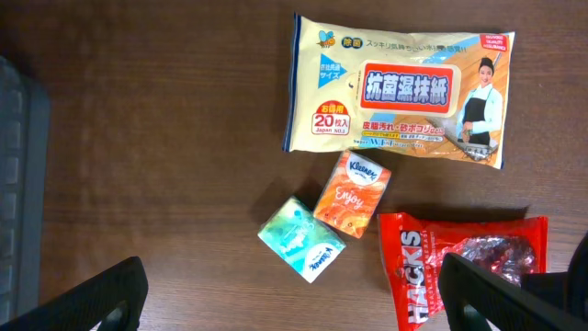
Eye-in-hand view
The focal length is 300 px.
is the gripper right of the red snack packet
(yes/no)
no
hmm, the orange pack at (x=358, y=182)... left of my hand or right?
right
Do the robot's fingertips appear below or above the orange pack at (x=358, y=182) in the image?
below
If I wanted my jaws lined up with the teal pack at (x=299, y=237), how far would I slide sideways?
right 5 millimetres
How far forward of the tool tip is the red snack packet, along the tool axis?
144 millimetres
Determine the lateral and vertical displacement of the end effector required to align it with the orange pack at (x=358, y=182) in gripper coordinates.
right 63 millimetres and down 72 millimetres
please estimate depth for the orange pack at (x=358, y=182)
295 millimetres
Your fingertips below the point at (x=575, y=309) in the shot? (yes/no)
no
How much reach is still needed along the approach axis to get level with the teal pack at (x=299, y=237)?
165 millimetres
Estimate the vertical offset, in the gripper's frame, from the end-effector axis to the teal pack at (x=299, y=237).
down 123 millimetres
